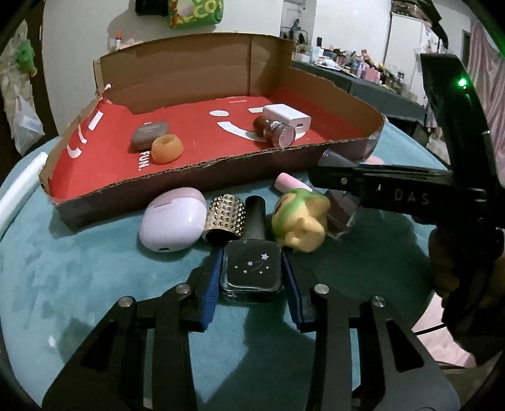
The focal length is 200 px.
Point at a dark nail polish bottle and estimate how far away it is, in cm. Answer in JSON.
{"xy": [251, 277], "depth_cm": 10.1}
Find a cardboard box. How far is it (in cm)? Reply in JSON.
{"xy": [155, 79], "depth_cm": 26.8}
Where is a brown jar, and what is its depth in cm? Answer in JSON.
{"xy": [281, 134], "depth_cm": 20.5}
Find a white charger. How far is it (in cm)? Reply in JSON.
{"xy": [283, 113], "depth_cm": 24.6}
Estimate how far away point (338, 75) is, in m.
0.847
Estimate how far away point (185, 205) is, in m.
0.116
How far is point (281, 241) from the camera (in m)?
0.119
